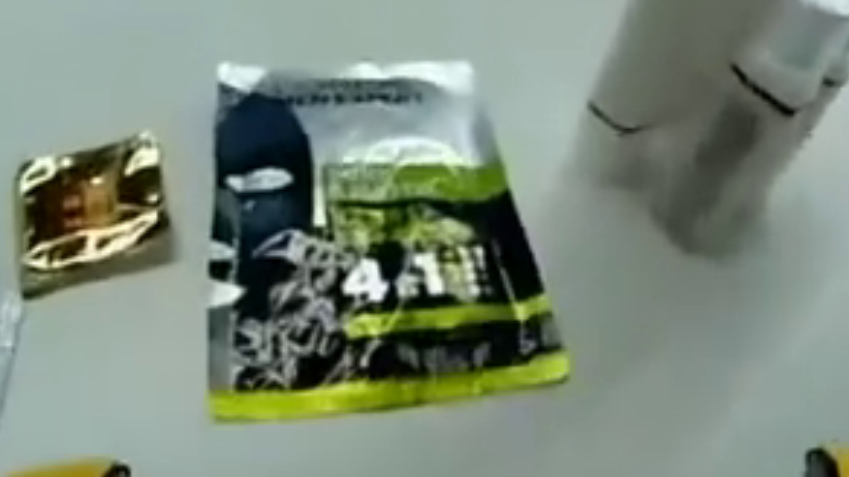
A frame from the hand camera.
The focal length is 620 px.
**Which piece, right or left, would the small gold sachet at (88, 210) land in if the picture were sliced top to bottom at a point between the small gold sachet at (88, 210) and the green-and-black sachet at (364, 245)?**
left

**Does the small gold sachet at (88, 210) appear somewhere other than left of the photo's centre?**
no

